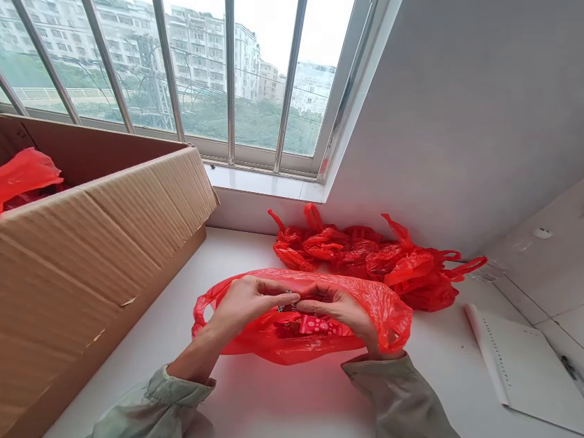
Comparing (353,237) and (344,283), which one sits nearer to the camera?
(344,283)

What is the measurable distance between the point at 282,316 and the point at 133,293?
24.1cm

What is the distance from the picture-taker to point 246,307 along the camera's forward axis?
246mm

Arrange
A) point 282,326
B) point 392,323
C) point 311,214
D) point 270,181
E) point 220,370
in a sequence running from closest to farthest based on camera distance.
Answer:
point 392,323 < point 220,370 < point 282,326 < point 311,214 < point 270,181

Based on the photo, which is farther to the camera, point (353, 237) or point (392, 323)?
point (353, 237)

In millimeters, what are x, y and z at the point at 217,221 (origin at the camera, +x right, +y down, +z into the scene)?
(-203, 10, 632)

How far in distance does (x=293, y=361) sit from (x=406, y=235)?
0.36m

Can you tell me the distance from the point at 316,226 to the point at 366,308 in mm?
309

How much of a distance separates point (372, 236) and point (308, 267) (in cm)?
20.4

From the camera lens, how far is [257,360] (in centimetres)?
30.0

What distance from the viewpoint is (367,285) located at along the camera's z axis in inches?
12.10

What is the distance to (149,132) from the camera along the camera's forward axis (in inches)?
26.97

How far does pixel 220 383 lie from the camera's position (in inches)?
11.79

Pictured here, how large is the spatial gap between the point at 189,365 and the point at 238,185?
1.947 feet

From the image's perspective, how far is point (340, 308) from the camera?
275 millimetres

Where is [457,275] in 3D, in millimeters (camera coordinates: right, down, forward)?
(320, 145, 389)

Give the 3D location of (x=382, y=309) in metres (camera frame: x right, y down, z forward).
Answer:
(0.108, 0.144, 0.248)

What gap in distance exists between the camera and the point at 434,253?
0.49 metres

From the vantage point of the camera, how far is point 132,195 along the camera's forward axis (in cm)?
27.0

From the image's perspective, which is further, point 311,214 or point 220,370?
point 311,214

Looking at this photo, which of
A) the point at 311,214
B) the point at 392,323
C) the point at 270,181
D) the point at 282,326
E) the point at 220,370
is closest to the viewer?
the point at 392,323

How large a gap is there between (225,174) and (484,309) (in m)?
0.89

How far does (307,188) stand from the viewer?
0.62m
